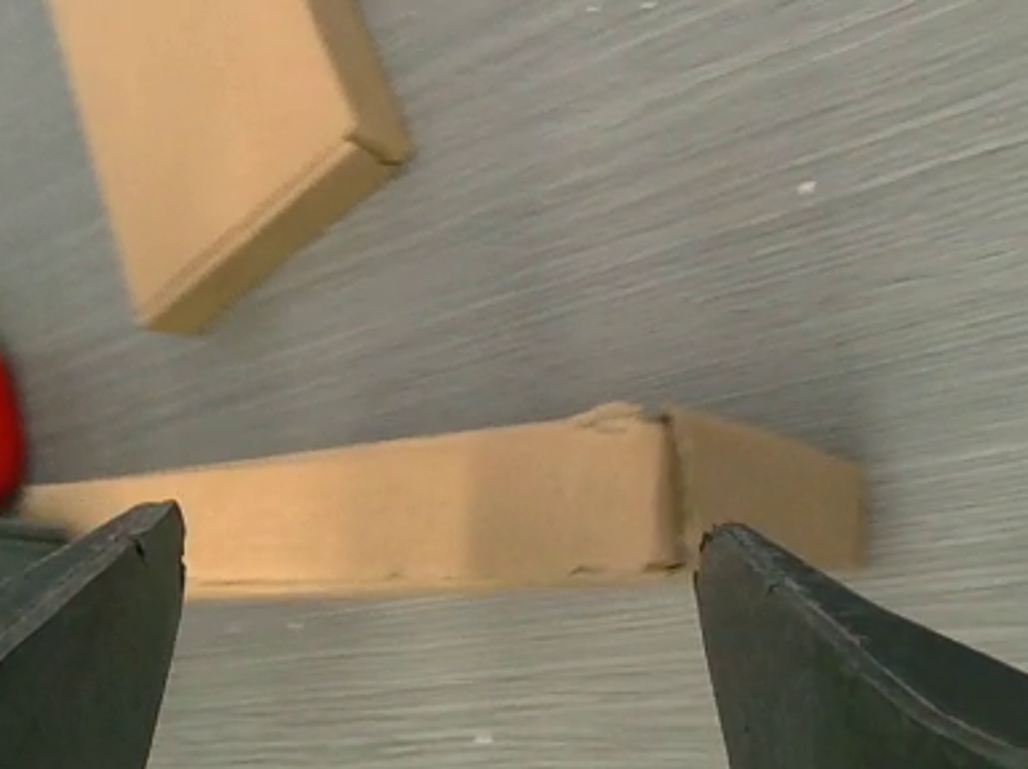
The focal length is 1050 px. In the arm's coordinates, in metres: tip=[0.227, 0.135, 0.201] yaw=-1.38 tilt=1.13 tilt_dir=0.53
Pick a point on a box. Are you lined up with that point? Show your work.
Box: at (241, 116)
Going straight down, the gripper lands at: (608, 549)
Gap right in the image ≈ -0.210 m
Gap up in the image ≈ 0.175 m
Image right, in the arm's axes = (cos(yaw), sin(yaw)) = (cos(-1.38), sin(-1.38)) = (0.190, -0.982)
Image up, in the arm's axes = (-sin(yaw), cos(yaw)) = (0.982, 0.190)
Move = gap right × image right + gap up × image up = -0.210 × (0.190, -0.982) + 0.175 × (0.982, 0.190) = (0.132, 0.239) m
Target = tip + move = (0.227, 0.135) + (0.132, 0.239) = (0.359, 0.374) m
Distance to move = √(0.132² + 0.239²) = 0.273 m
Lined up (within 0.02 m)? 0.273 ≥ 0.02, so no
